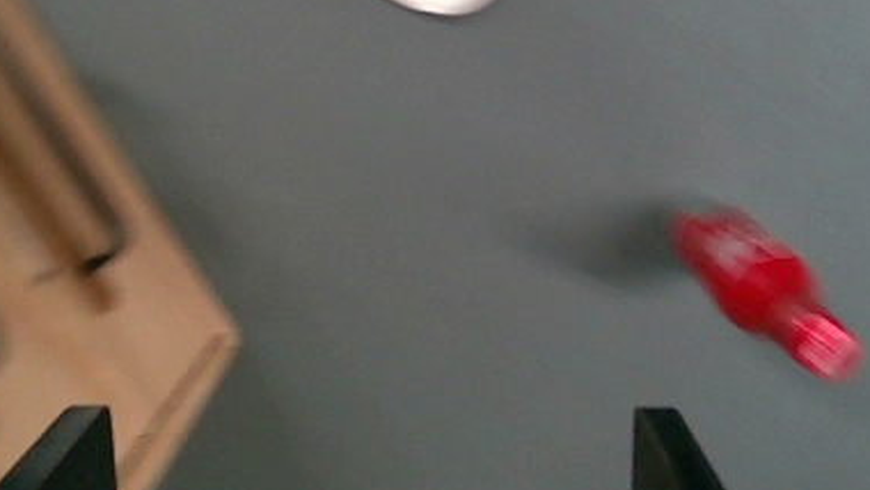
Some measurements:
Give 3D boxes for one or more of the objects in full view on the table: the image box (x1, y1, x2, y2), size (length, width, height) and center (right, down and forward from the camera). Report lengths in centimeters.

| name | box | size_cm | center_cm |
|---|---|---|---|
| red bottle | [671, 208, 863, 380] | [5.4, 5.3, 15.3] | [18.3, 2.0, 52.1] |

